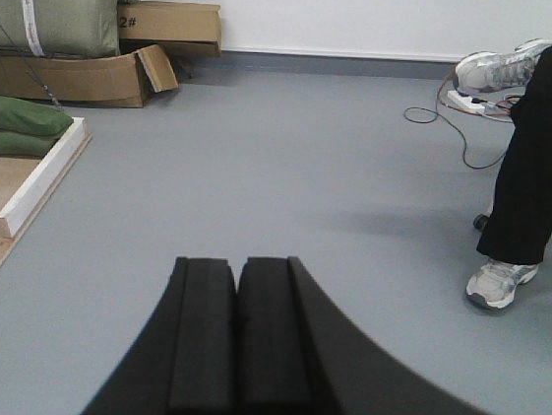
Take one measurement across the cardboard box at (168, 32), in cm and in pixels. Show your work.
True span ≈ 25.9 cm
Edge pixels: (168, 53), (170, 2)
Span in the image = √((170 − 168)² + (53 − 2)²) = 51 px
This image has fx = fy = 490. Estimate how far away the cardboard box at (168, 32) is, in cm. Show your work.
Depth = focal length × true span ÷ span in the image = 490 × 25.9 ÷ 51 = 248.8 cm
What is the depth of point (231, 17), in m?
2.633
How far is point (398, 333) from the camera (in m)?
1.240
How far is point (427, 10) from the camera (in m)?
2.500
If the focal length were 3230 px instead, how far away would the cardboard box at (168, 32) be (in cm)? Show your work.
Depth = focal length × true span ÷ span in the image = 3230 × 25.9 ÷ 51 = 1640.3 cm
